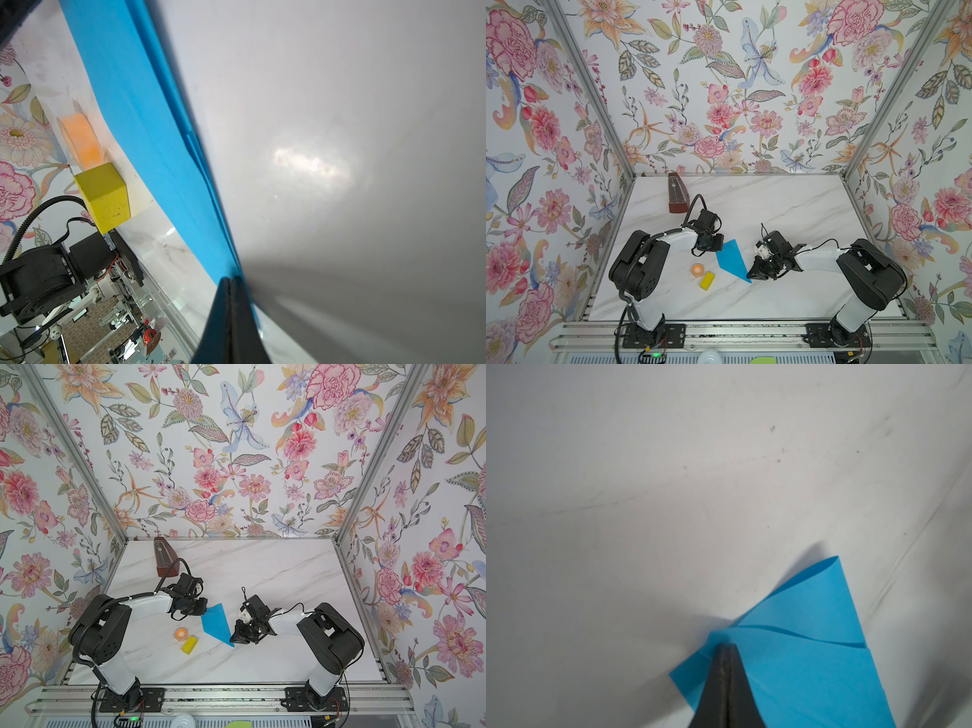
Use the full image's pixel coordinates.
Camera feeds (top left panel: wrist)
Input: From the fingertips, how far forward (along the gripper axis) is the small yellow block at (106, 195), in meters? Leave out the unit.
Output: 0.080
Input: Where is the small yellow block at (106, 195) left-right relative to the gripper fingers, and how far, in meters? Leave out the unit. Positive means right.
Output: -0.099
